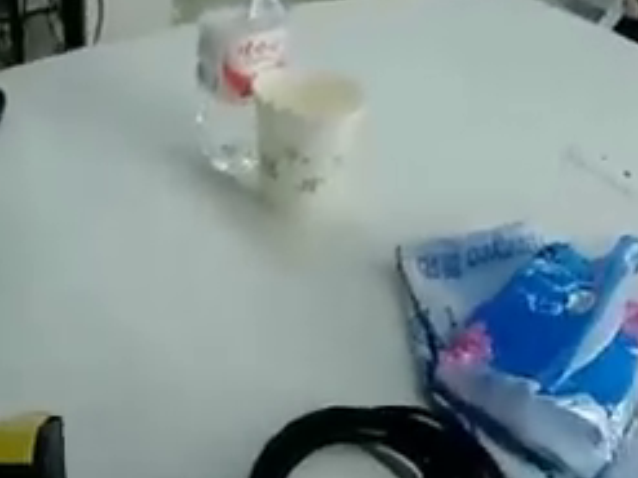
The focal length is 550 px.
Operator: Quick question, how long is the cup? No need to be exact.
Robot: 87mm.
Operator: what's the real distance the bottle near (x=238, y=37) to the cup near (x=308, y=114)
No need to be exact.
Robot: 73mm.
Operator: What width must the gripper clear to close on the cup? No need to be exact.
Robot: 62mm.
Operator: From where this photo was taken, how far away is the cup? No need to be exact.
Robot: 321mm.
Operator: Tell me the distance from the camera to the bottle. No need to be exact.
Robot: 336mm.
